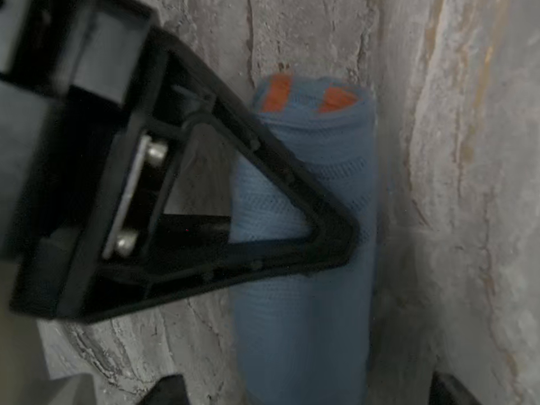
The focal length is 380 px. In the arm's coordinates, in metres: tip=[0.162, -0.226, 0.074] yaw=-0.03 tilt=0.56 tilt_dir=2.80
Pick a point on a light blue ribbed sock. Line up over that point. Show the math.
Light blue ribbed sock: pixel (304, 335)
Going straight down, the gripper lands at: (362, 322)
Error right in the picture ≈ -0.013 m
Error up in the picture ≈ 0.000 m
Picture right, in the arm's axes = (cos(yaw), sin(yaw)) = (cos(-0.03), sin(-0.03)) = (1.000, -0.030)
Picture up, in the arm's axes = (-sin(yaw), cos(yaw)) = (0.030, 1.000)
Move = error right × picture right + error up × picture up = -0.013 × (1.000, -0.030) + 0.000 × (0.030, 1.000) = (-0.013, 0.000) m
Goal = tip + move = (0.162, -0.226) + (-0.013, 0.000) = (0.149, -0.226) m
Distance to move = √((-0.013)² + 0.000²) = 0.013 m
Lined up before moving (within 0.02 m)? 0.013 < 0.02, so yes
